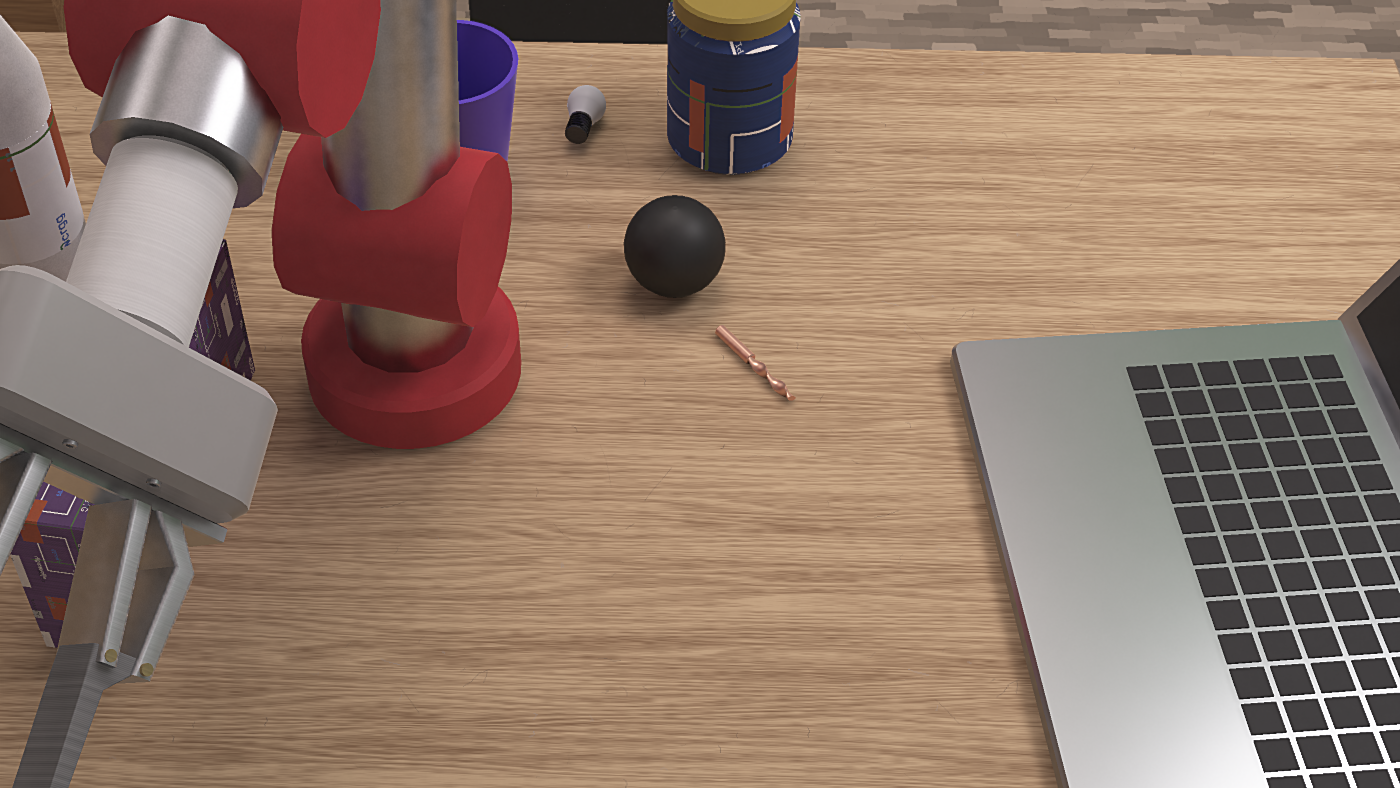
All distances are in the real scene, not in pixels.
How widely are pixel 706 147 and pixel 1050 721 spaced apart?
0.408m

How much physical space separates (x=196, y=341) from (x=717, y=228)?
0.914ft

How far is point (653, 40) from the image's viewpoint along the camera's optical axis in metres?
2.504

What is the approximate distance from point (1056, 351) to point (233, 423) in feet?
1.581

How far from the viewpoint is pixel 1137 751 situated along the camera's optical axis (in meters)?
0.841

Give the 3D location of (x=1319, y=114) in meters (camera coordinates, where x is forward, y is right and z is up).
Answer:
(1.165, 0.375, 0.169)

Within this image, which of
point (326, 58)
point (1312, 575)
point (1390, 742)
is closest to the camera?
point (326, 58)

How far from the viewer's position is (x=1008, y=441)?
96.4cm

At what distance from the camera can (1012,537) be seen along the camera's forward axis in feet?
3.024

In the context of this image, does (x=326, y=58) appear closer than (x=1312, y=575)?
Yes

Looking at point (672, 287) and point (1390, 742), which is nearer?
point (1390, 742)

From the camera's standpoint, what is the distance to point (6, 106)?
0.934 m

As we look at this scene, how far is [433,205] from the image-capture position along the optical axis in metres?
0.885

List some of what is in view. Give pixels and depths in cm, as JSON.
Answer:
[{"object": "ball", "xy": [674, 246], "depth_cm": 100.8}, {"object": "laptop", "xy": [1202, 545], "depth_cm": 91.9}]

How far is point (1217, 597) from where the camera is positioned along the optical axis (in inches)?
35.39

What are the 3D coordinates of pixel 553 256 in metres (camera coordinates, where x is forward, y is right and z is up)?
(1.069, -0.081, 0.076)

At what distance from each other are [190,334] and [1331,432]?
57.7 centimetres

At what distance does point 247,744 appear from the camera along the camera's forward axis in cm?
85.1
